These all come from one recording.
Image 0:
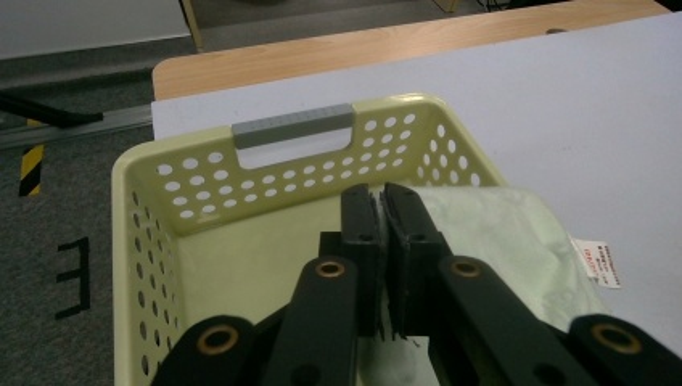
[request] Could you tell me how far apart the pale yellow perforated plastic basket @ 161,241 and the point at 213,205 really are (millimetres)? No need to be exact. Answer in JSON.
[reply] {"estimate_mm": 42}
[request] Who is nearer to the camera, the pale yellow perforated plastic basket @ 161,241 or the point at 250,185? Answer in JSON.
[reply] {"estimate": "pale yellow perforated plastic basket @ 161,241"}
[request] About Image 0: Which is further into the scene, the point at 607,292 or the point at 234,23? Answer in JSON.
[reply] {"estimate": "point at 234,23"}
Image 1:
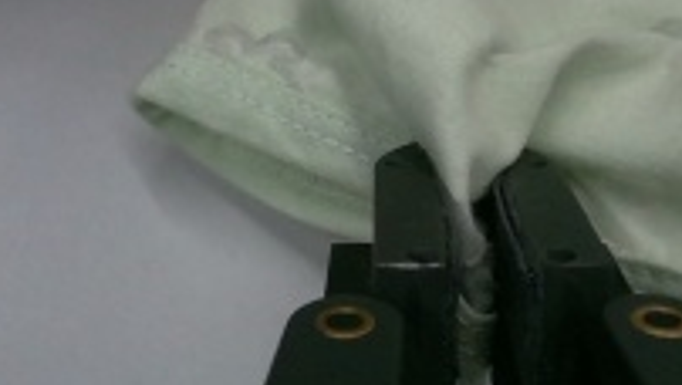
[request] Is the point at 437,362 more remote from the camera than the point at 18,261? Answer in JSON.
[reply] {"estimate": false}
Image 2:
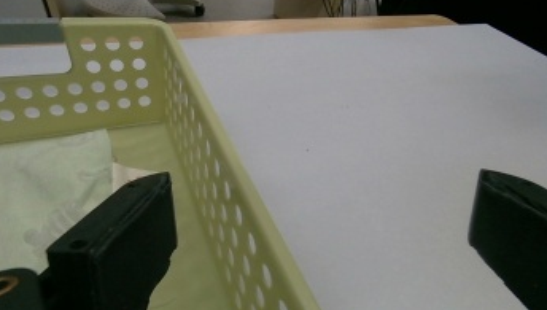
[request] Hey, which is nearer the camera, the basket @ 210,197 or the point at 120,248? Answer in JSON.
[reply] {"estimate": "point at 120,248"}
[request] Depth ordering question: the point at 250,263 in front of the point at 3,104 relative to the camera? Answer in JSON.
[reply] {"estimate": true}
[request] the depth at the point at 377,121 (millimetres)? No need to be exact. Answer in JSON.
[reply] {"estimate_mm": 337}
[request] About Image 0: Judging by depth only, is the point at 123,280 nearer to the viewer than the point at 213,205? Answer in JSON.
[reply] {"estimate": true}
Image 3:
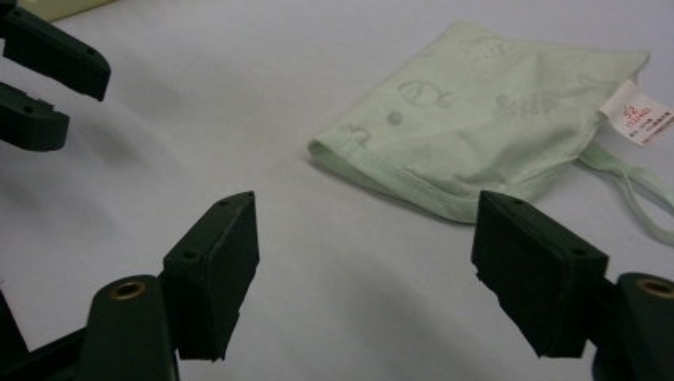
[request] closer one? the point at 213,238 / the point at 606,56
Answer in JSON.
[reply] {"estimate": "point at 213,238"}
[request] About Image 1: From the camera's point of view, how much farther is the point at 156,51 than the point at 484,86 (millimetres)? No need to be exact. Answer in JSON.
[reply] {"estimate_mm": 63}
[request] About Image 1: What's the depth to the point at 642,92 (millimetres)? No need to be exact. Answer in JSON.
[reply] {"estimate_mm": 90}
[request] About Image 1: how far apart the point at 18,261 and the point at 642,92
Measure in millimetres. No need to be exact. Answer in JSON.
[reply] {"estimate_mm": 108}
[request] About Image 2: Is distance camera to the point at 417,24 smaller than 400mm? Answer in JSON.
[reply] {"estimate": false}
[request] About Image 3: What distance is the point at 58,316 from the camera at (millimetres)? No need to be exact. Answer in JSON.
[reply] {"estimate_mm": 133}
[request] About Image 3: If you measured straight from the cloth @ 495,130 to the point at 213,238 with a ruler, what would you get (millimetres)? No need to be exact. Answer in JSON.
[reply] {"estimate_mm": 148}
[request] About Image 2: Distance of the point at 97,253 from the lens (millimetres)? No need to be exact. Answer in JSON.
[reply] {"estimate_mm": 61}
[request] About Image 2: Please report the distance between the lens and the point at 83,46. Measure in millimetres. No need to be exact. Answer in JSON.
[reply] {"estimate_mm": 240}
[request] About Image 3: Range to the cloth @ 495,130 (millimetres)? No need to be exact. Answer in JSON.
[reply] {"estimate_mm": 169}
